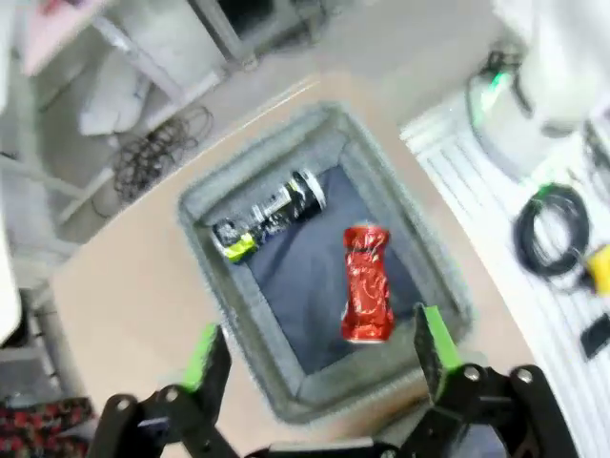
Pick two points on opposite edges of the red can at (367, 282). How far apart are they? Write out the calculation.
True size ≈ 12.1 cm
Opposite edges: (367, 224), (367, 343)
Apparent size = 343 - 224 = 119 px
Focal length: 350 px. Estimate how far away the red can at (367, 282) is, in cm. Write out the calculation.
Distance = focal length × true size / apparent size = 350 × 12.1 / 119 = 35.6 cm
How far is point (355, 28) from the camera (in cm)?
145.3
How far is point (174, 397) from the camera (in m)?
0.093
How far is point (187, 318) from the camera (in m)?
0.426
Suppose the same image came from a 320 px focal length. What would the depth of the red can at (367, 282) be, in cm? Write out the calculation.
Distance = focal length × true size / apparent size = 320 × 12.1 / 119 = 32.5 cm
